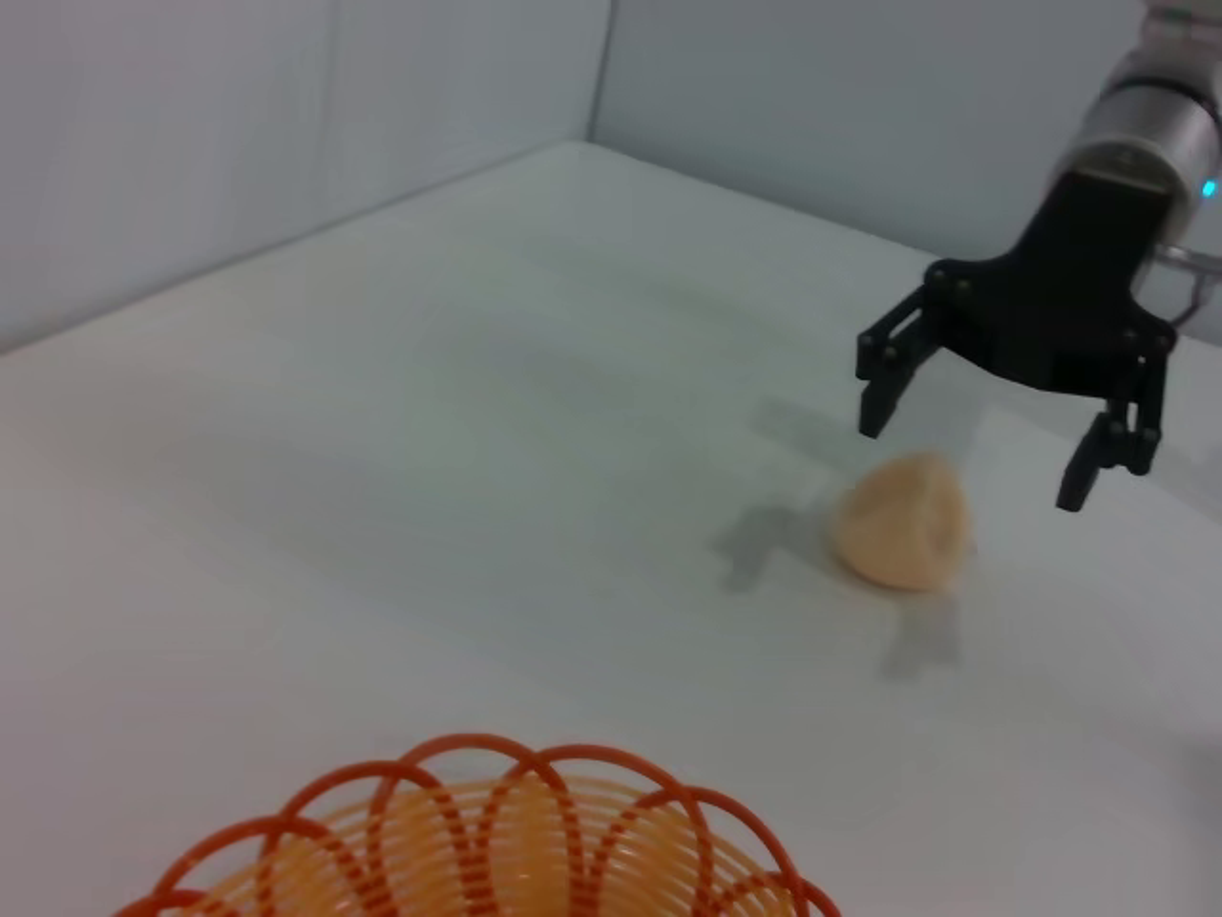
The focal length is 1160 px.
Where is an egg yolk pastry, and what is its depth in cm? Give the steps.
Position in the image: (902, 520)
Endpoints: (888, 586), (915, 453)
Span in the image = sqrt((915 - 888)^2 + (586 - 453)^2) = 136 px
Physical span: about 5.5 cm
Distance = focal length * physical span / span in the image = 1160 * 5.5 / 136 = 46.9 cm
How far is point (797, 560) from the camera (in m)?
0.447
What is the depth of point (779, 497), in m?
0.487
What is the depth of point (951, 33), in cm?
76.9
